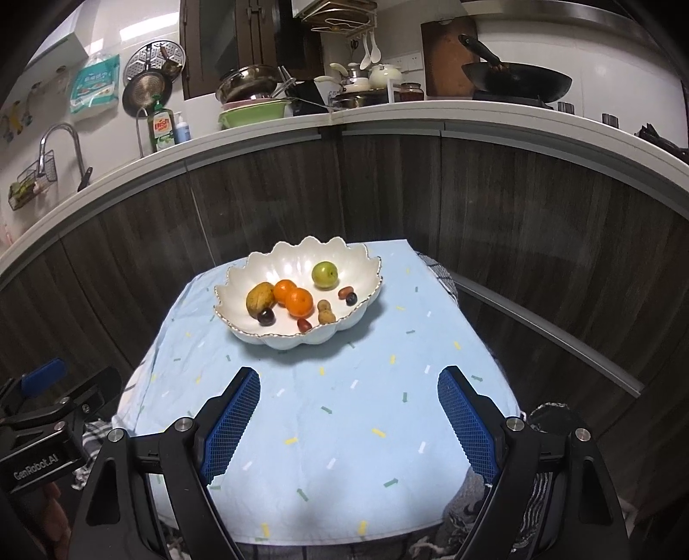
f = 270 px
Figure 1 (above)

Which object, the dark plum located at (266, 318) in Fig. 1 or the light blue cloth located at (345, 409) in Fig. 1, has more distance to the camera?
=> The dark plum.
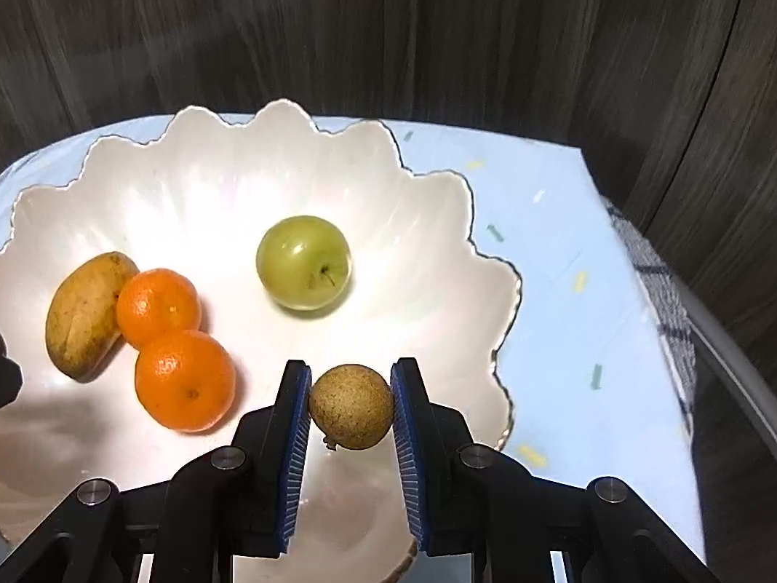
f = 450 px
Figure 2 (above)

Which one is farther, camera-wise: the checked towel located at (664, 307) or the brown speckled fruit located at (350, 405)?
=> The checked towel.
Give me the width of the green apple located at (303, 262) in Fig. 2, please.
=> 4.9 centimeters.
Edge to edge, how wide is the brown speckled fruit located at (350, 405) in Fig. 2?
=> 2.0 centimeters.
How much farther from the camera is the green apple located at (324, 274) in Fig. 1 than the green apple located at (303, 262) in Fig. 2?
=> 25.7 centimeters.
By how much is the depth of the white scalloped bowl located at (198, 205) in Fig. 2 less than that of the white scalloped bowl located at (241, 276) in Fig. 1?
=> 20.2 centimeters.
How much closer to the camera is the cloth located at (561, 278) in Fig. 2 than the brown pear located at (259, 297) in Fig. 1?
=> 18.5 centimeters.
